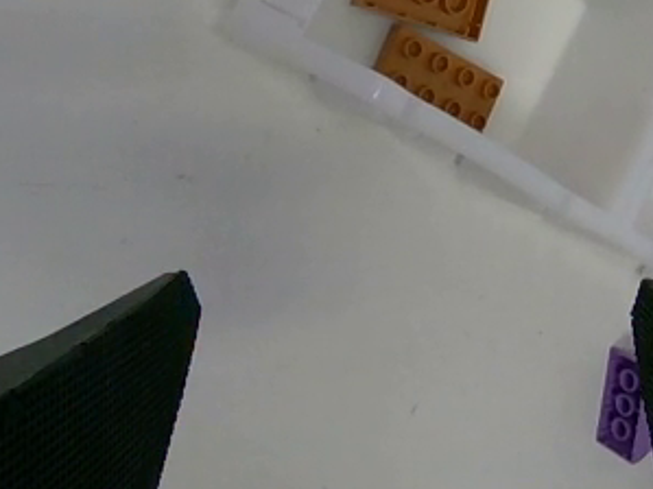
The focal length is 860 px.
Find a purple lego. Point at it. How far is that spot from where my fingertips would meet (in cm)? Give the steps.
Where the fingertips would meet: pixel (410, 288), depth ≈ 14.9 cm
Purple lego: pixel (625, 433), depth ≈ 51.6 cm
Ahead = object depth - fingertip depth = 51.6 - 14.9 = 36.7 cm
Right of the fingertips ≈ 11.5 cm
Down from the fingertips ≈ 13.2 cm
Total distance = √(ahead² + right² + down²) = √(36.7² + 11.5² + 13.2²) = 40.7 cm
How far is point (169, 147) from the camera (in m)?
0.339
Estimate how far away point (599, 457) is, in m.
0.538
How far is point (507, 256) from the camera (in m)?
0.454
